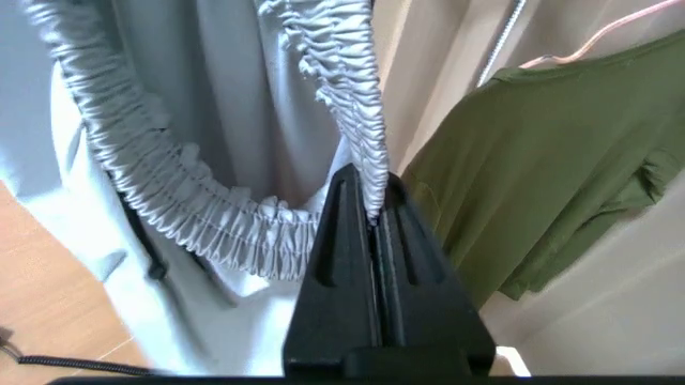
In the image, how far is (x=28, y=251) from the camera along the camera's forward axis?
1.100 m

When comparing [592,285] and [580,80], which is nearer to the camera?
[580,80]

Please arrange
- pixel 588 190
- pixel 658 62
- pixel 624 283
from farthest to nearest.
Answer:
pixel 624 283
pixel 588 190
pixel 658 62

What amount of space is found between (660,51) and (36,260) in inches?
60.02

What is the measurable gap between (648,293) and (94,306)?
1412mm

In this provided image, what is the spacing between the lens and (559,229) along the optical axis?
605 millimetres

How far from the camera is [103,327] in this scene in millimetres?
992

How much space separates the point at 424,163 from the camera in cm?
46.6

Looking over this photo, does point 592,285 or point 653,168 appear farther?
point 592,285

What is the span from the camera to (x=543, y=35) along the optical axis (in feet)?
1.970

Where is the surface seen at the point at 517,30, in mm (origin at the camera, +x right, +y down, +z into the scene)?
(322, -295, 626)

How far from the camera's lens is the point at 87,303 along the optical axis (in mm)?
1029

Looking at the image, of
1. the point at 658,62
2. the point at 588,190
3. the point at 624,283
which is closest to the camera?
the point at 658,62

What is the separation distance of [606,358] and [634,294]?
0.251 m

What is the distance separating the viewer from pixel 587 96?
0.402 m

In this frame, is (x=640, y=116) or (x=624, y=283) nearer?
(x=640, y=116)

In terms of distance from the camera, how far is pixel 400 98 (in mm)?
869

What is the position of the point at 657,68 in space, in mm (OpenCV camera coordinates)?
(351, -137, 382)

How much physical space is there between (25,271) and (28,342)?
0.780ft

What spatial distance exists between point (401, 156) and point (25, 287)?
1.173 meters

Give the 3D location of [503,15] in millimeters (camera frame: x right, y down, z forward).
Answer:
(296, -321, 625)

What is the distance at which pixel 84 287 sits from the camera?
3.464 ft

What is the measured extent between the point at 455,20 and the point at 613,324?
2.588ft
